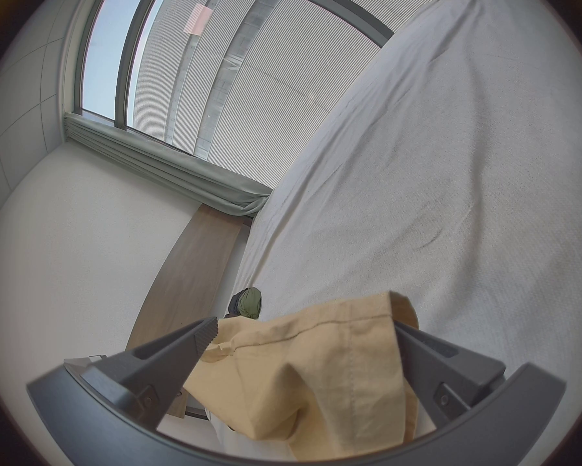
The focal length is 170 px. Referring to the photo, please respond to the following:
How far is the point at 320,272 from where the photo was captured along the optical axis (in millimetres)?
282

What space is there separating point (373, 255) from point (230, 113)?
1254 mm

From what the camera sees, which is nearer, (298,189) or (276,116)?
(298,189)

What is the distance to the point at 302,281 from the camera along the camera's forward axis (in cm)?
32.6

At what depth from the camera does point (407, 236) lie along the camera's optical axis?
15.9 cm

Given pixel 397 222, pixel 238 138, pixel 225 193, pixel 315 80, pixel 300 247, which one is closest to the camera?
pixel 397 222

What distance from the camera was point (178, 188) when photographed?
1.20 metres

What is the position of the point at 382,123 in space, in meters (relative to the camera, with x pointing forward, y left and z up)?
(0.283, -0.187, 0.227)

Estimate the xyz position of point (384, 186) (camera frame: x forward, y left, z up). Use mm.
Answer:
(222, -137, 69)

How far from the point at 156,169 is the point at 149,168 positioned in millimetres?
77

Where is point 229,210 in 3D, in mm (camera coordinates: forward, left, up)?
(1308, 494, 179)

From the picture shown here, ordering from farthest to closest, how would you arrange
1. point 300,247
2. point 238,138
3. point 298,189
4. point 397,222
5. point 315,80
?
1. point 238,138
2. point 315,80
3. point 298,189
4. point 300,247
5. point 397,222

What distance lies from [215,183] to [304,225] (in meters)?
1.05

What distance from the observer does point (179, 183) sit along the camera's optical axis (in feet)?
3.81

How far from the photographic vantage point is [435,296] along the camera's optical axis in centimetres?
10.9

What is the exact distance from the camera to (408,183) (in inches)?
7.11

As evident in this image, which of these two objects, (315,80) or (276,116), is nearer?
(315,80)

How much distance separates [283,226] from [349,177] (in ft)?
1.02

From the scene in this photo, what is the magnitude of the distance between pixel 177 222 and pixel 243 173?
0.65 m

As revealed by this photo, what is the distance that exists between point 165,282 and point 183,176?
789mm

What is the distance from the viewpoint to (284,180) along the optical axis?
1.03 m

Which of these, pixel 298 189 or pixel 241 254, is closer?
pixel 298 189

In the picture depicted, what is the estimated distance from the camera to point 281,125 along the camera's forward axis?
1.02 metres
